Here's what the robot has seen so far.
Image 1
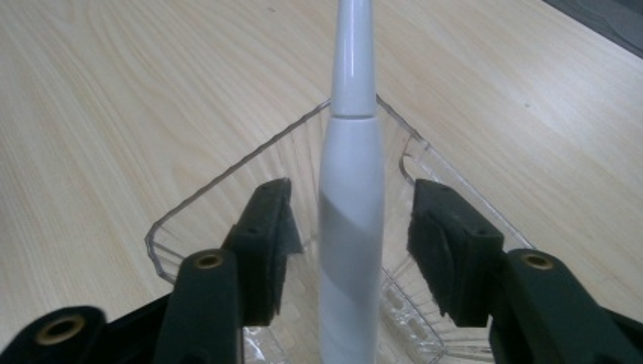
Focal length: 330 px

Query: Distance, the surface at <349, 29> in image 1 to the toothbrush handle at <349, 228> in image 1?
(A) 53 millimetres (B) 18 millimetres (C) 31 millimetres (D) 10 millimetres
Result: A
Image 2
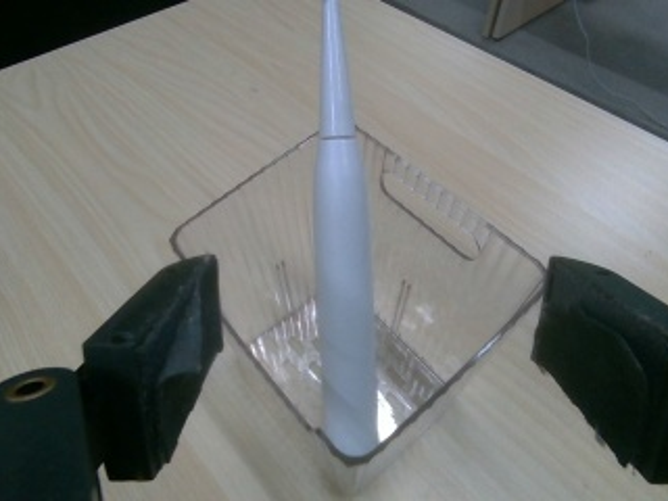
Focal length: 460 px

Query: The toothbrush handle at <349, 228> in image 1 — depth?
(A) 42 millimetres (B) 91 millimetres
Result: B
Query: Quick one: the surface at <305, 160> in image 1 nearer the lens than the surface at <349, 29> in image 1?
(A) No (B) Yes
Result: A
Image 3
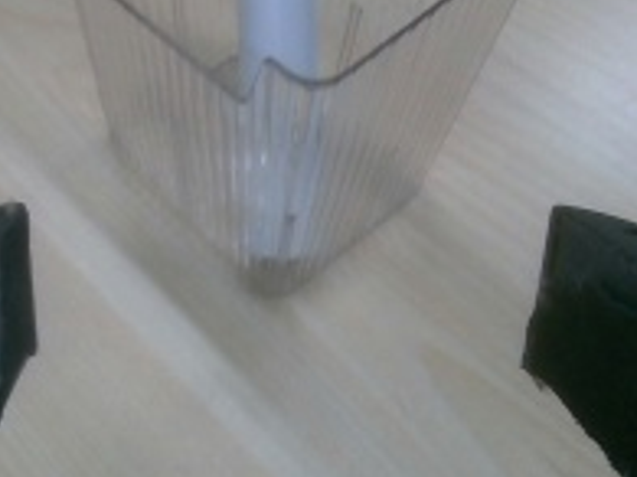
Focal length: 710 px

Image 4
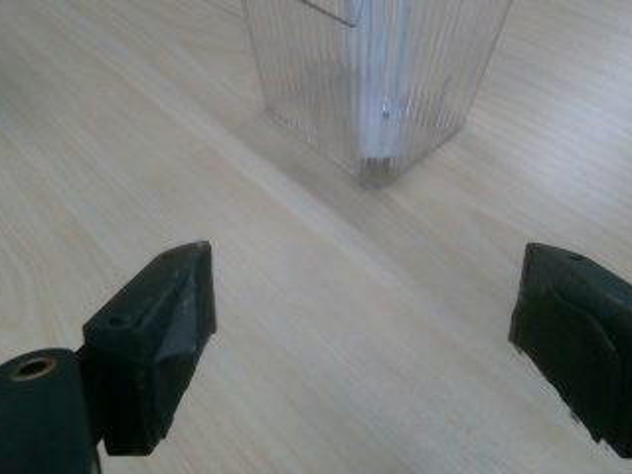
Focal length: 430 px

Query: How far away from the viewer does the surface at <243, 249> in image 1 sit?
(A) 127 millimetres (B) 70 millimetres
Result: B
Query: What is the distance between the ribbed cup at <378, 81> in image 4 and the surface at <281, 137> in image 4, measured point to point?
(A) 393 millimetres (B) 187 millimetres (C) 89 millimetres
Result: C
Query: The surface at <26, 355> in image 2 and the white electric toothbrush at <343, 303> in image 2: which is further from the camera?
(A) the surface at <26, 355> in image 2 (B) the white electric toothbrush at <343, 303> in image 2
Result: A
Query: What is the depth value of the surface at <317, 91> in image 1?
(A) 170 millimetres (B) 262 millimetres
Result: B
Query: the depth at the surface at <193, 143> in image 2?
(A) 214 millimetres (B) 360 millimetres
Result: B
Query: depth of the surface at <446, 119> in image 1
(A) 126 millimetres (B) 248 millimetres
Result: B
